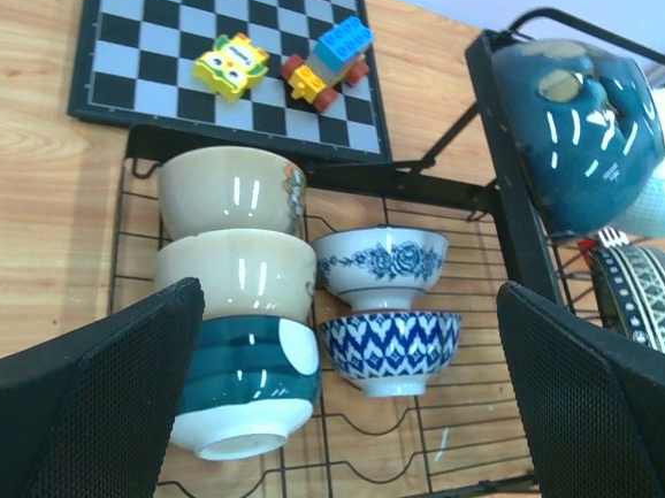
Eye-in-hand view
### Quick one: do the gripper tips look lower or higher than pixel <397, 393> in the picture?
higher

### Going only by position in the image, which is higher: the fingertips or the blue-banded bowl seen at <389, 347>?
the fingertips

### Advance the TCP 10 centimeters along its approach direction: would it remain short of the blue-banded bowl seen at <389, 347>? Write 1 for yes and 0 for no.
0

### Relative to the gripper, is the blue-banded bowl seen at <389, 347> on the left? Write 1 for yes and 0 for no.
0

